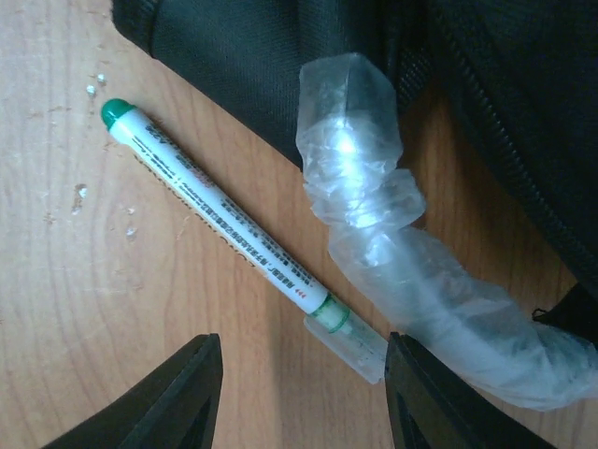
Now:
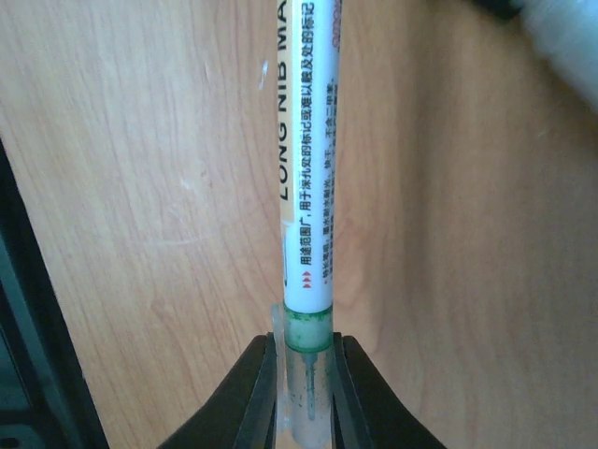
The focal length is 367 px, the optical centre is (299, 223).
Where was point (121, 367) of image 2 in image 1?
out of view
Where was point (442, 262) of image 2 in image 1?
[279, 415]
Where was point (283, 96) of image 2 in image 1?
moved
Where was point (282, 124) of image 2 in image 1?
moved
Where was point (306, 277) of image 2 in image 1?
moved
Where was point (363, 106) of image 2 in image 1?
[196, 243]
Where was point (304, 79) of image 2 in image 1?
moved
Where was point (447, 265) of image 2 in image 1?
[284, 418]
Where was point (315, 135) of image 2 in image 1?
moved
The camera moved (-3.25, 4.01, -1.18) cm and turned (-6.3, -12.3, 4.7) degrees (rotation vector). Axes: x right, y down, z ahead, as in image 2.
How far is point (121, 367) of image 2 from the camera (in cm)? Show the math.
Match in image 1: out of view, so can't triangulate
Depth by eye ~ 17.8 cm
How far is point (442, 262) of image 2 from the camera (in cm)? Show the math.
Match in image 1: (279, 415)
Lens distortion: small
Without the rotation = (279, 415) rotated by (6.3, 12.3, -4.7) degrees = (371, 366)
Parallax in y = 366 - 262 = 104 px
Pixels from centre = 366 - 223 = 143 px
Depth = (focal length * move down - pixels from centre * move ahead) / parallax = (367 * 4.01 - 143 * (-1.18)) / 104 = (1471.67 - (-168.74)) / 104 = 1640.41 / 104 = 15.8 cm
